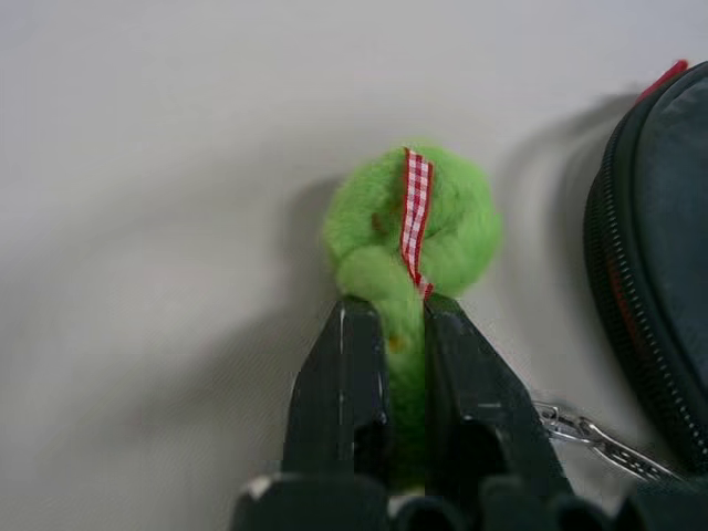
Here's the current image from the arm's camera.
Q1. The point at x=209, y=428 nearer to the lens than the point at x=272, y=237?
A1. yes

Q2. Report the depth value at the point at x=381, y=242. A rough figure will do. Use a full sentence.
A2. In this image, the depth of the point at x=381, y=242 is roughly 10 cm.

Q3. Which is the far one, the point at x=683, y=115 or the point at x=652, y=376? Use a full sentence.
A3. Of the two, the point at x=683, y=115 and the point at x=652, y=376, the farther is the point at x=683, y=115.

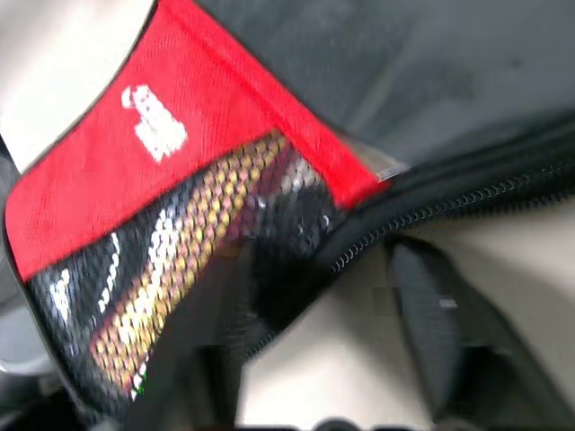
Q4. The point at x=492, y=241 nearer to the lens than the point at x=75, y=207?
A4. yes

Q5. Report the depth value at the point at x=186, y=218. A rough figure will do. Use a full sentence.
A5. In this image, the depth of the point at x=186, y=218 is roughly 11 cm.

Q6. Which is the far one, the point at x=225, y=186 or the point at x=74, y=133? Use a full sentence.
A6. Of the two, the point at x=225, y=186 and the point at x=74, y=133, the farther is the point at x=74, y=133.

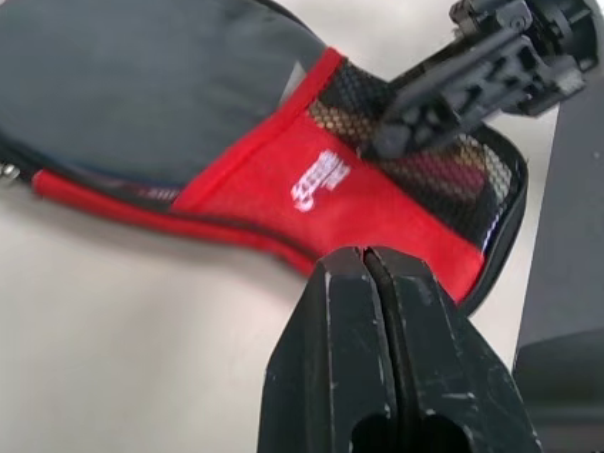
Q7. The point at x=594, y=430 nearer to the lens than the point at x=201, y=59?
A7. no

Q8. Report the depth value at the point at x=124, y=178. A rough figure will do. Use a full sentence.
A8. In this image, the depth of the point at x=124, y=178 is roughly 23 cm.

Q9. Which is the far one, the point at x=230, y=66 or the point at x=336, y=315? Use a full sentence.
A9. Of the two, the point at x=230, y=66 and the point at x=336, y=315, the farther is the point at x=230, y=66.

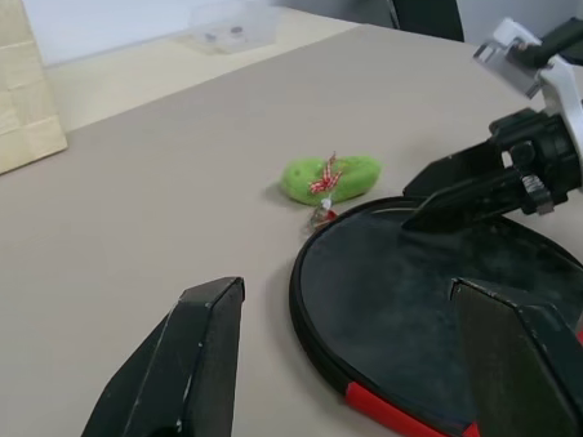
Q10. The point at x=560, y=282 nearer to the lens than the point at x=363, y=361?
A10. no

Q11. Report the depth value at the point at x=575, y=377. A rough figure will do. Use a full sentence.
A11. In this image, the depth of the point at x=575, y=377 is roughly 6 cm.

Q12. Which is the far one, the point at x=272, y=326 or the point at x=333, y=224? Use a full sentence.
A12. Of the two, the point at x=272, y=326 and the point at x=333, y=224, the farther is the point at x=333, y=224.

